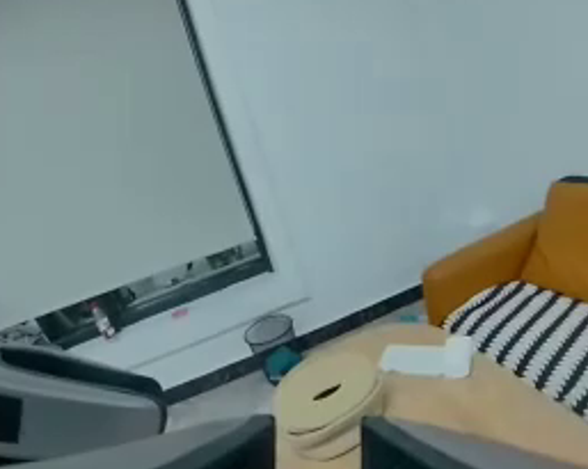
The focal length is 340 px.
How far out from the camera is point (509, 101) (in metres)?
1.192

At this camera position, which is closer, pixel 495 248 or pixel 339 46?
pixel 495 248

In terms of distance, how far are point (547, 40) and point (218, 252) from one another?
5.340ft

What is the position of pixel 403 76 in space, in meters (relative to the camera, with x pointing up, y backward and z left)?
(0.770, -1.541, -0.526)

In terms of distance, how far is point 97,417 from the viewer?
123 mm

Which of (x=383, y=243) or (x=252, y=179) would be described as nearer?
(x=252, y=179)

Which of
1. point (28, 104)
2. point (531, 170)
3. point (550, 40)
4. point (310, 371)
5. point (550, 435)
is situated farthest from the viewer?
point (28, 104)

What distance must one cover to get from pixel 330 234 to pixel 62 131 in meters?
1.366

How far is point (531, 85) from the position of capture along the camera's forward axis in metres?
1.061

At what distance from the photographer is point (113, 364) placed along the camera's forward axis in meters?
1.466

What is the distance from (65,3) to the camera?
4.323 feet

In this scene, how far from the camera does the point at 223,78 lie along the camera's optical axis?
1.414 metres

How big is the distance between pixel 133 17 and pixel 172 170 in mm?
769

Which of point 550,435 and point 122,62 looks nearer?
point 550,435

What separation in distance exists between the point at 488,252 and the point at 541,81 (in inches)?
26.40

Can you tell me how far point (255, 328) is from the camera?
1543 mm

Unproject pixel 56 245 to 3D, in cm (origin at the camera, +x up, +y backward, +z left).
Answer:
(-4.7, -151.0, 117.5)

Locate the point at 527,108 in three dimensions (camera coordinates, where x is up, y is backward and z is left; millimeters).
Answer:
(491, -1120, -886)

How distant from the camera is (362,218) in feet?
5.309

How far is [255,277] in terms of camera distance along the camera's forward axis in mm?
1862

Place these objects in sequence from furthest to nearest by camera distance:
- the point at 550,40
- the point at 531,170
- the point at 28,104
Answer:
the point at 28,104, the point at 531,170, the point at 550,40

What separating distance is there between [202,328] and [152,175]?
2.502 feet

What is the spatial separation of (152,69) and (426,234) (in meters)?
1.568
